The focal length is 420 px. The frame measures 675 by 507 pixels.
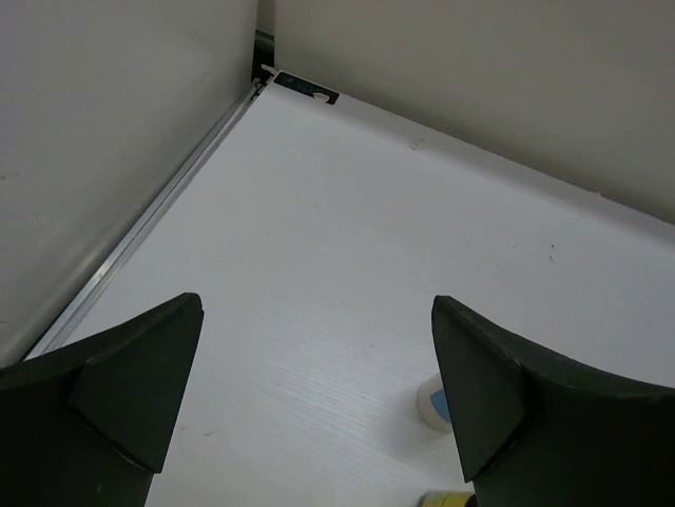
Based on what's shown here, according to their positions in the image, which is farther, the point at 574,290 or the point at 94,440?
the point at 574,290

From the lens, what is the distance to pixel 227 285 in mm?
495

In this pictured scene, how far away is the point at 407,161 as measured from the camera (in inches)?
25.44

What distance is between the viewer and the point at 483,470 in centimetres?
9.9

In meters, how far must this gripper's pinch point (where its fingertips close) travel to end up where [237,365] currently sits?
0.329

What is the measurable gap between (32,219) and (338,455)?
37.8 centimetres

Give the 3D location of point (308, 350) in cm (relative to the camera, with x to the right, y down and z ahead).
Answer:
(-2.4, 10.4, 46.8)

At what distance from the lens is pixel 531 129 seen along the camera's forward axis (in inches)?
25.60

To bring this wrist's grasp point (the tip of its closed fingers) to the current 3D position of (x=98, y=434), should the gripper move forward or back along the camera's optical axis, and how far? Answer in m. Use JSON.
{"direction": "back", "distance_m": 0.064}

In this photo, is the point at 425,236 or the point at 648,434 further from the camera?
the point at 425,236

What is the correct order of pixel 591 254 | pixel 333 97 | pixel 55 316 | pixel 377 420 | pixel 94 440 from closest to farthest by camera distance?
pixel 94 440 < pixel 377 420 < pixel 55 316 < pixel 591 254 < pixel 333 97

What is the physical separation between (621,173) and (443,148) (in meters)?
0.284

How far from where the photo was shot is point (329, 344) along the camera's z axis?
476 mm

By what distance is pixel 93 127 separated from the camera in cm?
42.1

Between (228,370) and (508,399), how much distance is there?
1.309 ft

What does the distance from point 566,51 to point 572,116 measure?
0.336ft

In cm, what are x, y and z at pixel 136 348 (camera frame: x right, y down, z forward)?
(-4.8, 2.2, 10.2)

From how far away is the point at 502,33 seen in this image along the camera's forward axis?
0.560 m

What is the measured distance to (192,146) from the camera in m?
0.623

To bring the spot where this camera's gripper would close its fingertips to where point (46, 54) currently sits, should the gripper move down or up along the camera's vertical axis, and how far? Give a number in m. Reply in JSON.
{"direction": "up", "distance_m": 0.186}

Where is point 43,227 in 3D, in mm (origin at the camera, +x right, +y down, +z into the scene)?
(-287, -30, 412)

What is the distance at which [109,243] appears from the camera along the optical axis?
0.519m

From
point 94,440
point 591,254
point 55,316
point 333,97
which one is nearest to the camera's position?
point 94,440

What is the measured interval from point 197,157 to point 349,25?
308mm

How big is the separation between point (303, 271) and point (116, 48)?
310 millimetres

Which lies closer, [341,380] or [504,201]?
[341,380]

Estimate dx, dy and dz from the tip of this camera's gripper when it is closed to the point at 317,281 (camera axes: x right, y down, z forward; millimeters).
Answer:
(-9, 13, 365)
